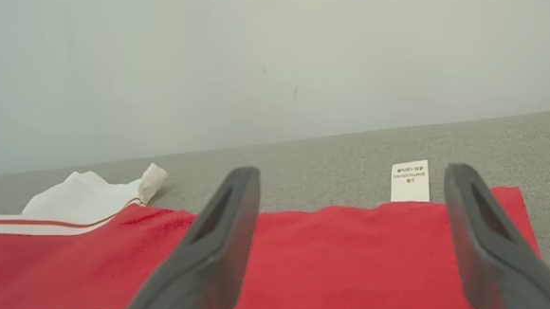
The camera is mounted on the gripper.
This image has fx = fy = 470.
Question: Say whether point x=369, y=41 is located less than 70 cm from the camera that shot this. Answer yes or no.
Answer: Yes.

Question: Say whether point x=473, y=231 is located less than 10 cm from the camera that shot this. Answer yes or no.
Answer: Yes.

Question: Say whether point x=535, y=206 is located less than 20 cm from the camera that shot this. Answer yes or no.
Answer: No.

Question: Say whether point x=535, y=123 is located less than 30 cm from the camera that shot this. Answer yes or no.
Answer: No.

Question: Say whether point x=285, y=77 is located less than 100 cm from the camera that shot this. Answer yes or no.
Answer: Yes.

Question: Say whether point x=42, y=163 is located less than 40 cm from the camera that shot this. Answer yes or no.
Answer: No.

